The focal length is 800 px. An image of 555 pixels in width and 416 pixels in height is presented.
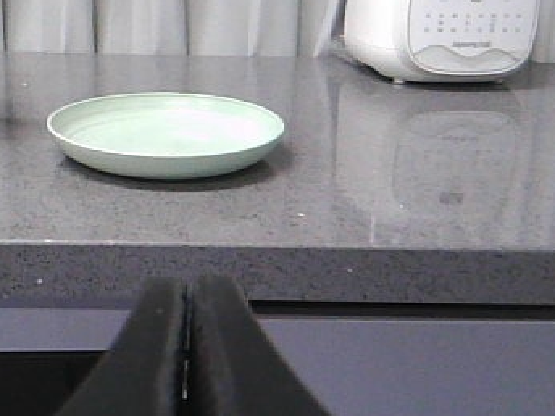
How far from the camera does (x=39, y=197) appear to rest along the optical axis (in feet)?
1.834

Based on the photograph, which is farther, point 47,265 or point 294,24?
point 294,24

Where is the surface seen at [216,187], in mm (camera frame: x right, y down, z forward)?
(-45, -15, 597)

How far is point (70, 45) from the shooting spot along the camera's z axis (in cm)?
106.1

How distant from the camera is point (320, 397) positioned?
1.867 feet

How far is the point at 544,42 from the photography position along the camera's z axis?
3.766ft

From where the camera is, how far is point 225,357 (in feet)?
0.308

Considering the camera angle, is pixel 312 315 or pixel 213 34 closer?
pixel 312 315

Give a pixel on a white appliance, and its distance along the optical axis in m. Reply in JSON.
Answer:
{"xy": [438, 2], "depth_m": 0.893}

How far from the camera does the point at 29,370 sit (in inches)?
21.23

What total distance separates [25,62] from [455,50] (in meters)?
0.530

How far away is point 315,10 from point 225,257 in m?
0.667

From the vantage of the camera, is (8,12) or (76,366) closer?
(76,366)

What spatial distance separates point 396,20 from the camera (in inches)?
35.93

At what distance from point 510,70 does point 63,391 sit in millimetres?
638

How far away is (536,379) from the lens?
1.916ft

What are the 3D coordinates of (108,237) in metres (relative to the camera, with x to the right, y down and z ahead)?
(-0.107, 0.019, 0.504)

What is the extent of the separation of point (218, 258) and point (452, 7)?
519 millimetres
